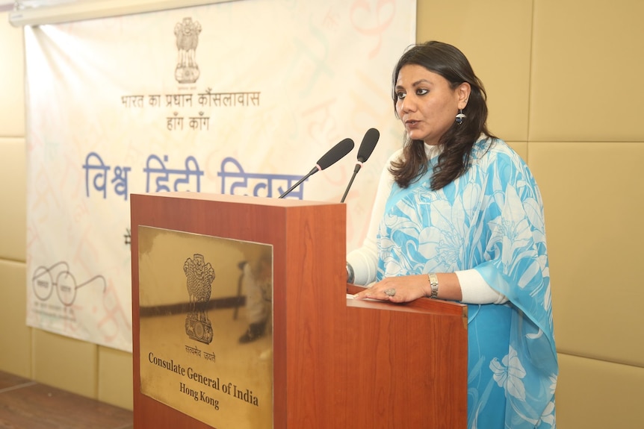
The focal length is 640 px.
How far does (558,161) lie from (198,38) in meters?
1.77

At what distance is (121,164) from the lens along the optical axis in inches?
134

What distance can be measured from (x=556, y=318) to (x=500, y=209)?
3.23 feet

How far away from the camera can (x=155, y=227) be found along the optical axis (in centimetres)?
131

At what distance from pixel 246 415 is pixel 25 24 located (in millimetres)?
3370

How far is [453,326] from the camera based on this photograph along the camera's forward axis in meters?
1.17

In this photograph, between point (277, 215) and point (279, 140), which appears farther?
point (279, 140)

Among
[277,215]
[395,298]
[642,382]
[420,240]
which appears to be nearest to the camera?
[277,215]

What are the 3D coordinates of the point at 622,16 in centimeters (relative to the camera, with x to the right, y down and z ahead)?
(96, -64, 205)

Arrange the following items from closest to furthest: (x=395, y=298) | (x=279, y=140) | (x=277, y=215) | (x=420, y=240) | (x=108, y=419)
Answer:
(x=277, y=215), (x=395, y=298), (x=420, y=240), (x=279, y=140), (x=108, y=419)

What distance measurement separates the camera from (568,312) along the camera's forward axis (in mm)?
2244

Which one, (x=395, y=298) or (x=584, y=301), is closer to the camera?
(x=395, y=298)

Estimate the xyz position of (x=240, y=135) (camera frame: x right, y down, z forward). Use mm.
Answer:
(-377, -365, 2951)

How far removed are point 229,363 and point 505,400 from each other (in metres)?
0.75

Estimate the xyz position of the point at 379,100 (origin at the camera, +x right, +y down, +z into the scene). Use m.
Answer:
(0.23, -0.45, 2.50)

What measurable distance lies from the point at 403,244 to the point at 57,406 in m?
2.82

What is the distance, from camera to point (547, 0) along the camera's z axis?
2.19 meters

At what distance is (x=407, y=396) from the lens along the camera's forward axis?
3.76 ft

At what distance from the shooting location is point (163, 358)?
4.33 ft

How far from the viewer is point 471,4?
7.68 feet

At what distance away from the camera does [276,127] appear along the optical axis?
9.26 ft

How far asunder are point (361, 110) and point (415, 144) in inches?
34.7

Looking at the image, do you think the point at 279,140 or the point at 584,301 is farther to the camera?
the point at 279,140
